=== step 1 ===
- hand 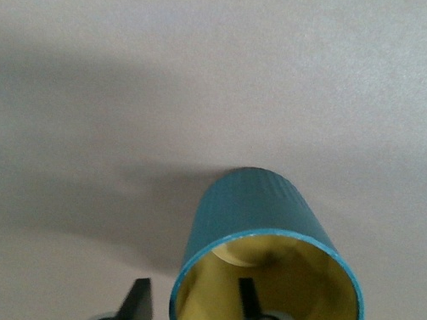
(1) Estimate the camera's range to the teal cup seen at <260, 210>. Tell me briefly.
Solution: 14.0 cm, roughly.
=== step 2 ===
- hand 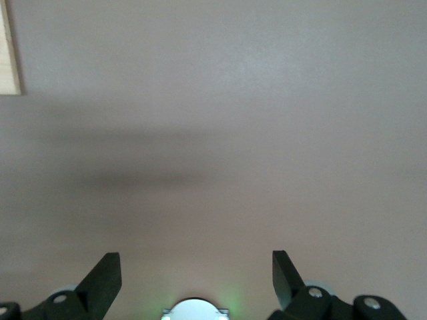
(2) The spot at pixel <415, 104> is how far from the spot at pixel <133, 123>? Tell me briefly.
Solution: Approximately 64.8 cm.
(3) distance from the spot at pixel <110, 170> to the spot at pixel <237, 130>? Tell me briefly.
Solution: 32.2 cm
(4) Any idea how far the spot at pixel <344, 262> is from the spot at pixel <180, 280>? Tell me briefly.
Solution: Roughly 44.5 cm.
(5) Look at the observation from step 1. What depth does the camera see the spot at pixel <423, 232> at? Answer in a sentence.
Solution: I'd say 22.1 cm.
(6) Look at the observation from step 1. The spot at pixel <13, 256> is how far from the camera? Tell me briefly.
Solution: Somewhere near 24.4 cm.
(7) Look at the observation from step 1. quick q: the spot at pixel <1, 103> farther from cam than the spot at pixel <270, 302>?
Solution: Yes.
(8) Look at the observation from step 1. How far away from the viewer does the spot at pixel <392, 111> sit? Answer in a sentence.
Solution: Its depth is about 20.1 cm.
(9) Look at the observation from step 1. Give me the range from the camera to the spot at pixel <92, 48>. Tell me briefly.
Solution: 19.7 cm or so.
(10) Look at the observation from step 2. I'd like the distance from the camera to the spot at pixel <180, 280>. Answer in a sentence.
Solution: It's about 70.2 cm away.
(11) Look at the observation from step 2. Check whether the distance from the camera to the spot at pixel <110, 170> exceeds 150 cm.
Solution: No.
